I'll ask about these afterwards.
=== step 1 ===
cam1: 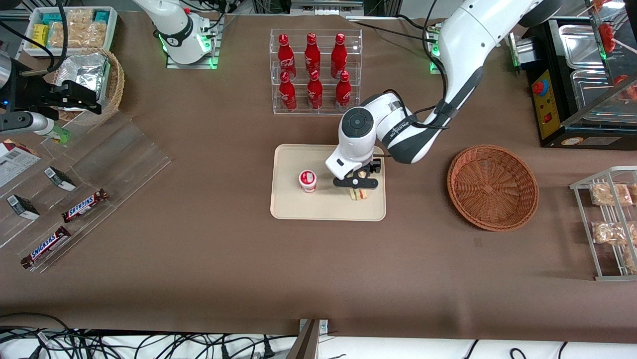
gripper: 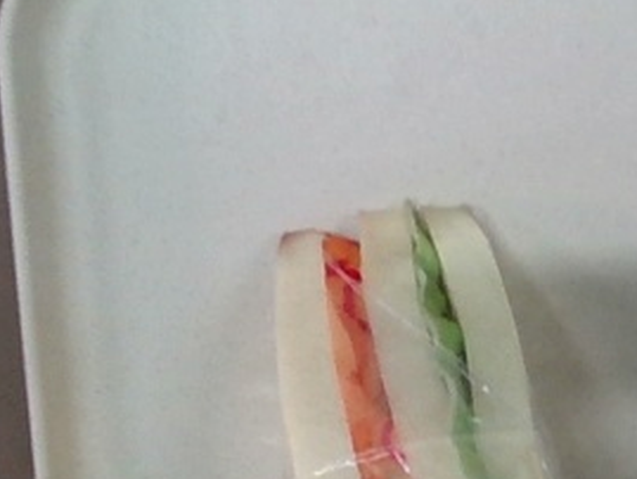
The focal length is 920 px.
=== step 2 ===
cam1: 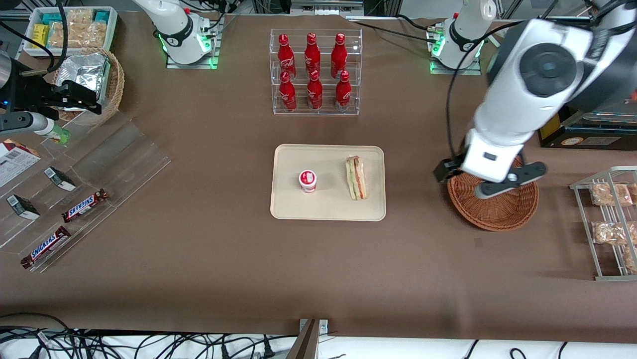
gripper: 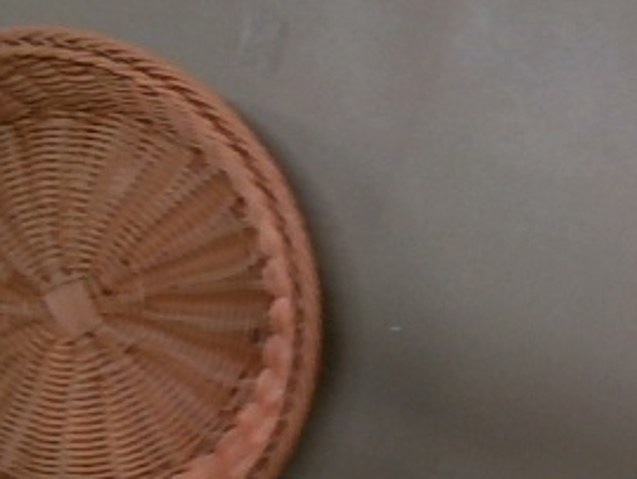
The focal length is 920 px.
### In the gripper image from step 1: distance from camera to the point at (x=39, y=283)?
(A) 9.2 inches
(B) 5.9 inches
A

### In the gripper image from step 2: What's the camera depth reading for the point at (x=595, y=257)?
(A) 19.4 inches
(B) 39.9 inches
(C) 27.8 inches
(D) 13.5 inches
A

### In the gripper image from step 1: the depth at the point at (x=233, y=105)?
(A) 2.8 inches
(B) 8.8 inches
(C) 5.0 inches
B

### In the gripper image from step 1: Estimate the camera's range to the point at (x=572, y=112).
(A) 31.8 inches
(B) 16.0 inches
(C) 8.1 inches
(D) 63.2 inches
C

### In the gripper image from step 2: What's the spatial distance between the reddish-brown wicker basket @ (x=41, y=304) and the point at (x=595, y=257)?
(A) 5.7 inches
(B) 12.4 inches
B

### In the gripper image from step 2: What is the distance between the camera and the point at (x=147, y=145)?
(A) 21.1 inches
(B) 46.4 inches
A

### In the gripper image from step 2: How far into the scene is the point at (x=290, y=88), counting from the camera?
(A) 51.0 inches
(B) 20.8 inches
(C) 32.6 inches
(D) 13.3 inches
B

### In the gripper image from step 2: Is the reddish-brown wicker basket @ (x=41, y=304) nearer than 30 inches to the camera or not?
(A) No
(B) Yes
B

